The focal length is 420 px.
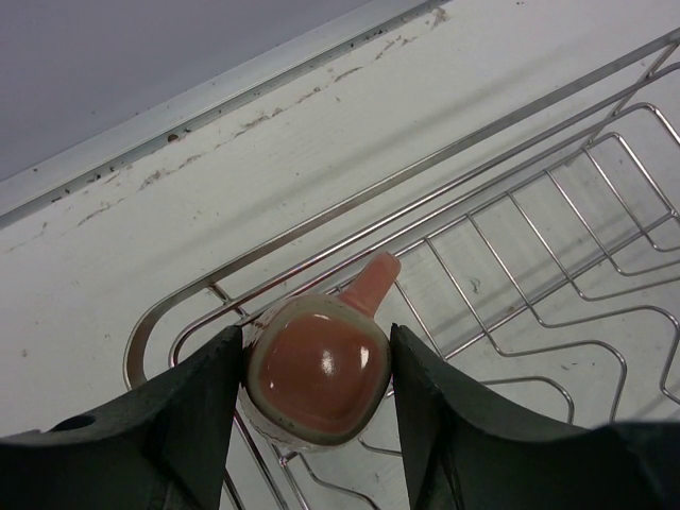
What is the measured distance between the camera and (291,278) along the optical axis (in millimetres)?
249

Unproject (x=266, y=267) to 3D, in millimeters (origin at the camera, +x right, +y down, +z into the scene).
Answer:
(-49, 5, 252)

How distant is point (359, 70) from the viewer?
284mm

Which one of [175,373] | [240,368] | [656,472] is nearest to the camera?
[656,472]

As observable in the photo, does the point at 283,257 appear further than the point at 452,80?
No

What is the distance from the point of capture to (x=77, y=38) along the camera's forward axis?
21.6 cm

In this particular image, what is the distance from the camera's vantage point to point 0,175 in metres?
0.258

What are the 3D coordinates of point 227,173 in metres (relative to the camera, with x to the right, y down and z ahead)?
(-0.075, -0.053, 0.261)

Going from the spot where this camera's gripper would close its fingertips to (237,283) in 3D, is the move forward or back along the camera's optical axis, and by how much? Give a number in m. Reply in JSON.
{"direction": "forward", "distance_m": 0.099}

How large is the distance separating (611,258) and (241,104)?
0.874 ft

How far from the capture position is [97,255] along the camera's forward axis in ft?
0.801

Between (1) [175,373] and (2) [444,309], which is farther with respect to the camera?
(2) [444,309]

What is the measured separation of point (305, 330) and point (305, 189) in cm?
14.9

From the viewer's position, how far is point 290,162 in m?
0.266

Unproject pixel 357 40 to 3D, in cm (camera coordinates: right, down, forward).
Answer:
(0.8, -15.5, 29.3)

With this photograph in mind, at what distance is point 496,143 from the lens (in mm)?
281

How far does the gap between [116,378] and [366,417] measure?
0.172 metres

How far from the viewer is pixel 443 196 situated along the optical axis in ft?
0.890

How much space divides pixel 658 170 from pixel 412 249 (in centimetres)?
19.1

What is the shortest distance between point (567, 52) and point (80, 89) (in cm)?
33.2

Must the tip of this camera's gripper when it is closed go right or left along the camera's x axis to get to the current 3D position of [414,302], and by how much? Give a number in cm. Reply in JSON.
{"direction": "right", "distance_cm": 5.0}

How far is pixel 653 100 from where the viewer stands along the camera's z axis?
0.302 metres

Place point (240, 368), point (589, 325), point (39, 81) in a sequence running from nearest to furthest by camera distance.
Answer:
1. point (240, 368)
2. point (39, 81)
3. point (589, 325)

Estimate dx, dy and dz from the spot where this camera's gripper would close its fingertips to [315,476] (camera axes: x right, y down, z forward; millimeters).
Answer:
(-9, 97, 82)

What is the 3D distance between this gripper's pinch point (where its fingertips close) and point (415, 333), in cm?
11.7

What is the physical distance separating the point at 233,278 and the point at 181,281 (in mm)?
31
